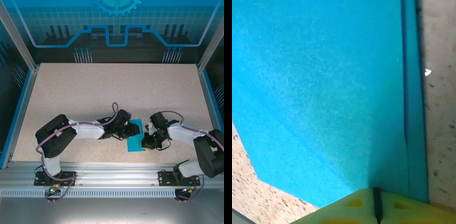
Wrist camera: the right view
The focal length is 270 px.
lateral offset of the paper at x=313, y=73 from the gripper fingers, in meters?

Left 0.020 m.

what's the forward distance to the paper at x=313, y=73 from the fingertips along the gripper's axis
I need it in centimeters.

0.6 cm.

